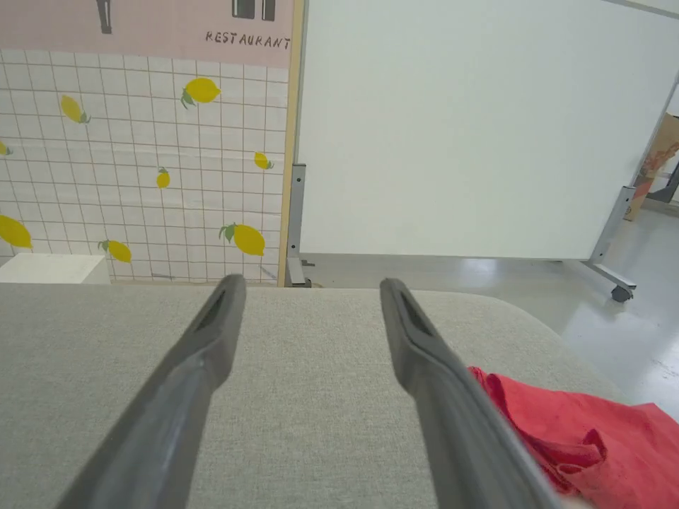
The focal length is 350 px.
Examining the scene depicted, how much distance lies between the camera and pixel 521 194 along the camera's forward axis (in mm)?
1200

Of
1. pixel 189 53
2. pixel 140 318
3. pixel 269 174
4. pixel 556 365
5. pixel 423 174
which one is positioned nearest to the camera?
pixel 140 318

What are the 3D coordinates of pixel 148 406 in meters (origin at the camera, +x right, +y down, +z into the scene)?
(-0.035, 0.028, 0.061)

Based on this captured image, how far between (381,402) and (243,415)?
110 mm

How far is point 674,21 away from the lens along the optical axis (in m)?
1.04

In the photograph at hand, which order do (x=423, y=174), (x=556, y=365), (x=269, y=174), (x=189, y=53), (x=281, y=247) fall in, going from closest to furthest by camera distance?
(x=556, y=365) < (x=189, y=53) < (x=269, y=174) < (x=281, y=247) < (x=423, y=174)

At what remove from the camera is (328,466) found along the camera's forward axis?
23.3 cm

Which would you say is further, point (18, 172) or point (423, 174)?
point (423, 174)

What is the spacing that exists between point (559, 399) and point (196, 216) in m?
0.80

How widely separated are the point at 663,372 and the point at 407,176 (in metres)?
0.85

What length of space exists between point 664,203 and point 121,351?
121.18 inches

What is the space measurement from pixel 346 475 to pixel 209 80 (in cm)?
77.4

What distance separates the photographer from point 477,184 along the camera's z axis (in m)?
1.15

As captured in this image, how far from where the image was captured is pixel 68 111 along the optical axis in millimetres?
691

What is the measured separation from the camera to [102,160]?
2.459ft

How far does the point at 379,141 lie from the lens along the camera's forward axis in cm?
103.4

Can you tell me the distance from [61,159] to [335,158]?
697 mm

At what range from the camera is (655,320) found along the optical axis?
3.937 ft

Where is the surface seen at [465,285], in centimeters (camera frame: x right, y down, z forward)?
(42.4, 10.7, 123.8)

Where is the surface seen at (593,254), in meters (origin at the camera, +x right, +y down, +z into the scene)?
(0.914, 0.001, 1.354)

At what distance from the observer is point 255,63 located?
0.73 meters

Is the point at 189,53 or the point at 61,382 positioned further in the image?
the point at 189,53

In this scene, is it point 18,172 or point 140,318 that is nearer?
point 140,318
